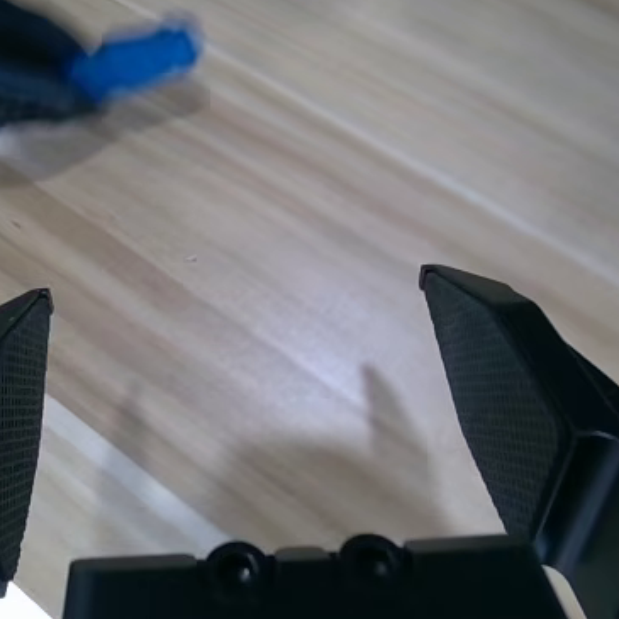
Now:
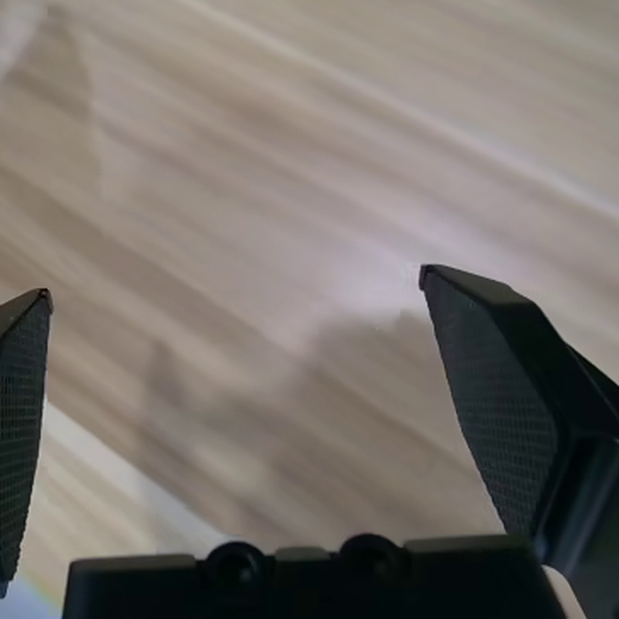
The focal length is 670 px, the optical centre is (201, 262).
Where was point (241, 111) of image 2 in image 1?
[188, 110]
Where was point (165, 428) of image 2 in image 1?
[98, 383]
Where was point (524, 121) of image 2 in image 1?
[424, 134]
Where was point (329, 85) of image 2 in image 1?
[265, 95]
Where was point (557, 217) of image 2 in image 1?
[448, 214]
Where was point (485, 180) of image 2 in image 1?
[391, 180]
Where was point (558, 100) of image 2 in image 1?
[452, 120]
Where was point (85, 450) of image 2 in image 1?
hidden
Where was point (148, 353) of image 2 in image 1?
[88, 315]
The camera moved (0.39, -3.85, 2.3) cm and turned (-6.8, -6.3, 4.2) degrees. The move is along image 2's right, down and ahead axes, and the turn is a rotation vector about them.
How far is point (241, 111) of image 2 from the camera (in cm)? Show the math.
In image 1: (188, 110)
Lens distortion: small
Without the rotation = (188, 110) rotated by (6.8, 6.3, -4.2) degrees = (248, 22)
Shift in y = 22 − 111 = -89 px
Pixels from centre = 22 − 262 = -240 px
Depth = (focal length × move down − pixels from centre × move ahead) / shift = (670 × (-3.85) − (-240) × 2.3) / (-89) = (-2579.5 − (-552)) / (-89) = -2027.5 / (-89) = 22.8 cm
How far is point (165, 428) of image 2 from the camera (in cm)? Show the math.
In image 1: (98, 383)
Lens distortion: small
Without the rotation = (98, 383) rotated by (6.8, 6.3, -4.2) degrees = (179, 306)
Shift in y = 306 − 428 = -122 px
Pixels from centre = 306 − 262 = 44 px
Depth = (focal length × move down − pixels from centre × move ahead) / shift = (670 × (-3.85) − 44 × 2.3) / (-122) = (-2579.5 − 101.2) / (-122) = -2680.7 / (-122) = 22.0 cm
